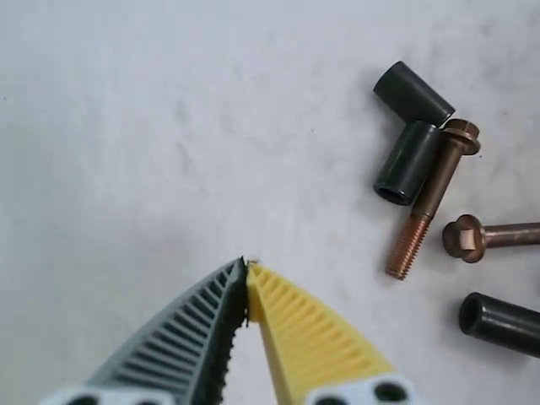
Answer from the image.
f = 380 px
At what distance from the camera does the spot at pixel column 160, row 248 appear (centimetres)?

It's 17.3 centimetres away.

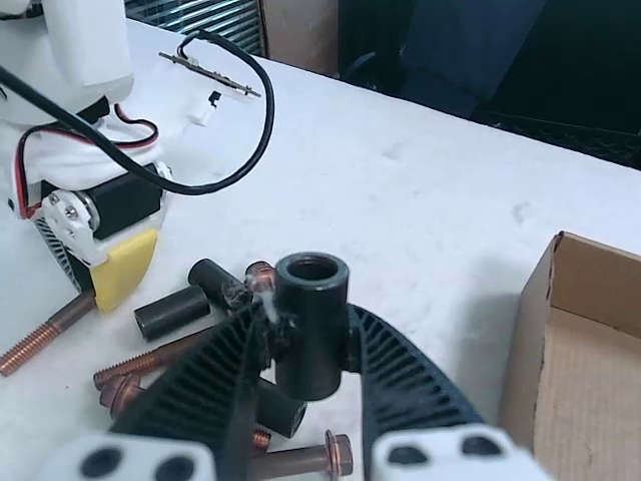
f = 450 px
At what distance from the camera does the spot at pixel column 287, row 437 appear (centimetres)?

It's 19.0 centimetres away.

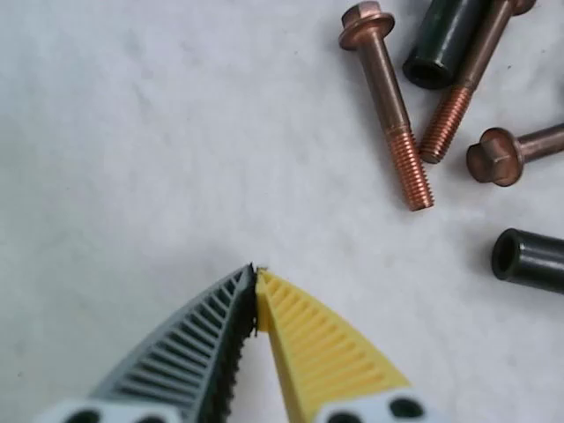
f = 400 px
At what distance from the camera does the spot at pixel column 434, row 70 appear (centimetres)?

It's 14.2 centimetres away.

